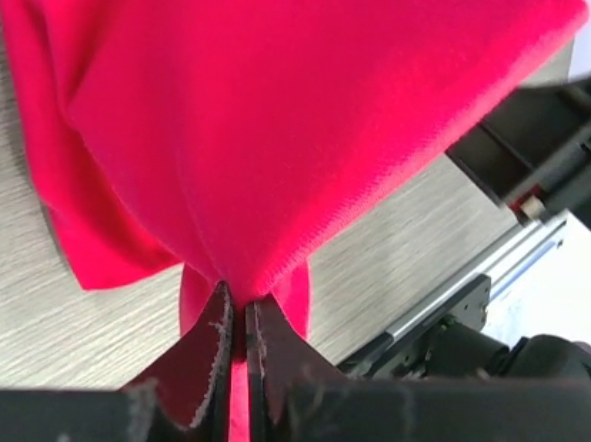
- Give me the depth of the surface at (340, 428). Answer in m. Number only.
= 0.033
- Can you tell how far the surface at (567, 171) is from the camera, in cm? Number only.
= 28.4
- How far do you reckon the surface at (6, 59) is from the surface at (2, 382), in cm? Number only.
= 14.2
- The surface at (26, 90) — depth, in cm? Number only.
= 20.5
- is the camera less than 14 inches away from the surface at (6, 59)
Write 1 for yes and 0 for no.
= 1
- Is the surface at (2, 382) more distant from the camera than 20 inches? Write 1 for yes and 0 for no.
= 0
